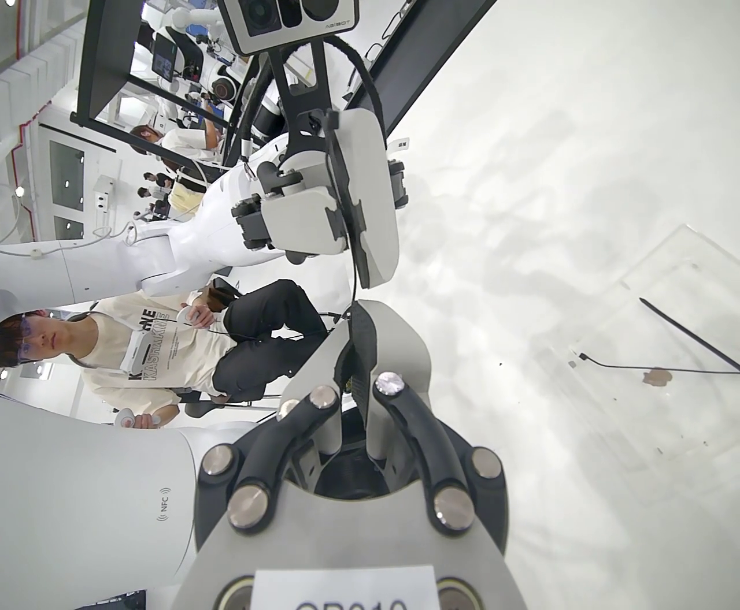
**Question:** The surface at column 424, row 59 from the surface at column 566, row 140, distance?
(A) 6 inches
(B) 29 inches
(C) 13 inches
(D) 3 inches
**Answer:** (B) 29 inches

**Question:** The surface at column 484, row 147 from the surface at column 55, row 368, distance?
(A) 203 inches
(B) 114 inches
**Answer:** (A) 203 inches

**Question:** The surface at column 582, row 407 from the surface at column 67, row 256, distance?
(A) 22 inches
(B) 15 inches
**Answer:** (A) 22 inches

